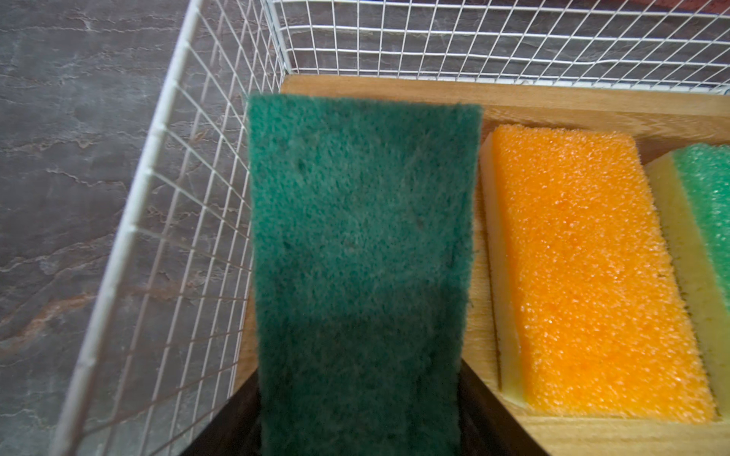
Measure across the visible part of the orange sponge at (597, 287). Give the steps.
Actual size: about 11.5 cm
Edge pixels: (583, 130), (609, 417)
Size in the image = sqrt((609 - 583)^2 + (417 - 130)^2) = 288 px
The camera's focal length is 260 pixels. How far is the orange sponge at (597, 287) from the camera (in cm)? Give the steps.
Distance = focal length * actual size / size in the image = 260 * 11.5 / 288 = 10.4 cm
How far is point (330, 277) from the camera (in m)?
0.075
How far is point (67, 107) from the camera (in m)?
0.165
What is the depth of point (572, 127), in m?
0.151
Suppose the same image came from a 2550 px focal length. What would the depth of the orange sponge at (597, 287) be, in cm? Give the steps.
Distance = focal length * actual size / size in the image = 2550 * 11.5 / 288 = 101.8 cm
